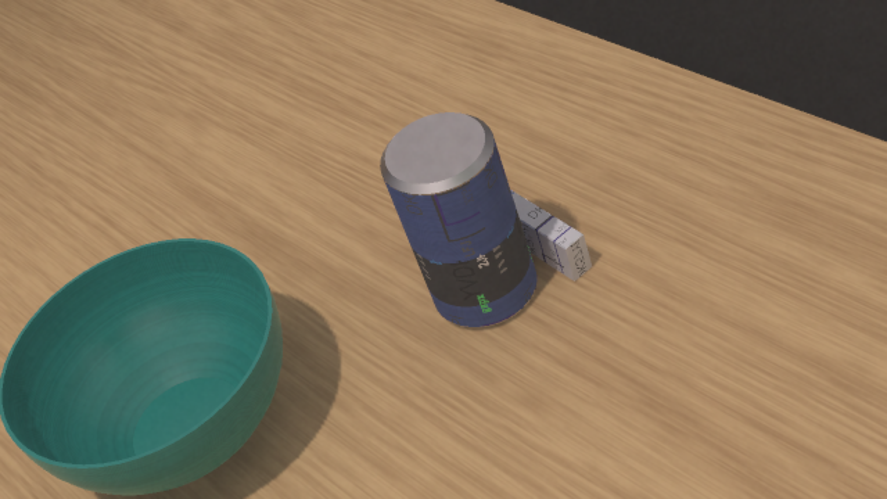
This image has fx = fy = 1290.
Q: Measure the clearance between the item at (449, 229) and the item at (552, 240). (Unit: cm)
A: 0.6 centimetres
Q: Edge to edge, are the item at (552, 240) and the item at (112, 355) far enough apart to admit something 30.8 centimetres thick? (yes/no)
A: no
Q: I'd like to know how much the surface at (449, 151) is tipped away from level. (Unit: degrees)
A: 0 deg
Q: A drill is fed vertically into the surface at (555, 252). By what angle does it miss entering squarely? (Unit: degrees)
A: 90 deg
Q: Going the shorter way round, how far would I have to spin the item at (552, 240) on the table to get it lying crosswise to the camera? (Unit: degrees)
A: 50 deg
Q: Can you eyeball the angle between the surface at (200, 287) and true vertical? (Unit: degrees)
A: 25 deg
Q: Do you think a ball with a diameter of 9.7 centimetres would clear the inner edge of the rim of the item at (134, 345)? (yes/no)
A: yes
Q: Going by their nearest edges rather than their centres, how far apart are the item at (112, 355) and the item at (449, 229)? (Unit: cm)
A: 8.4 centimetres
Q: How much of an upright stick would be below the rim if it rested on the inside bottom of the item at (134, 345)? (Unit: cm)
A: 7.8 centimetres
